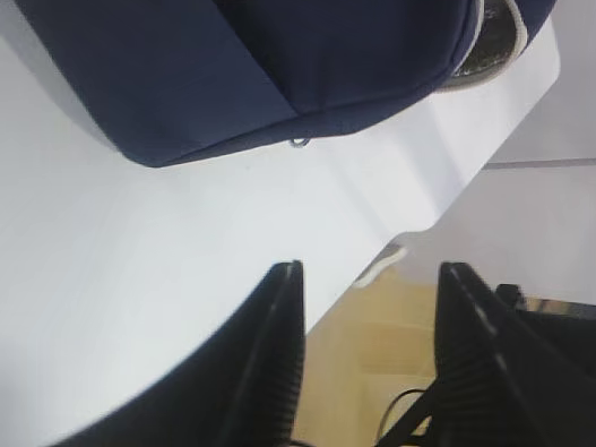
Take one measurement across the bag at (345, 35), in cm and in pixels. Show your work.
Physical size ≈ 21.9 cm
Edge pixels: (39, 35), (534, 35)
Apparent size = 534 − 39 = 495 px
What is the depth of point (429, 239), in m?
1.403
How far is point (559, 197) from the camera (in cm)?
106.9
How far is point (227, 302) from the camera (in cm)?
33.5
